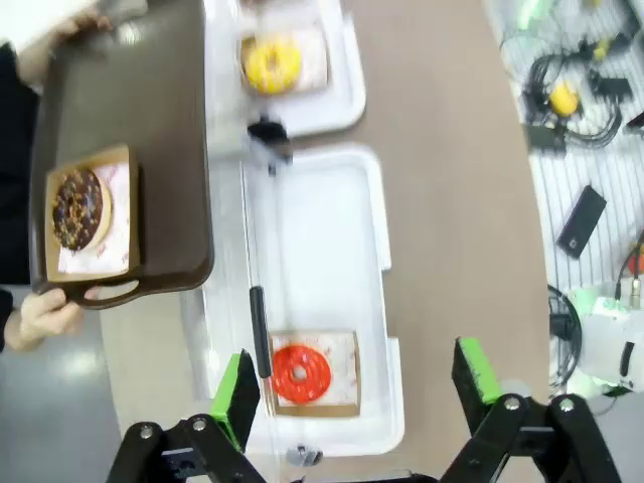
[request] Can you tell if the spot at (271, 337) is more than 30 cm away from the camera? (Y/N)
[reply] Y
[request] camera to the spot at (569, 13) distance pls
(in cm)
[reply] ~58.8 cm
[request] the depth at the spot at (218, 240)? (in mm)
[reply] ~564 mm
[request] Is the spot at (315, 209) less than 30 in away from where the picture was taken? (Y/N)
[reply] Y
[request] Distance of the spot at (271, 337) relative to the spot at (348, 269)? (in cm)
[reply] ~15.5 cm
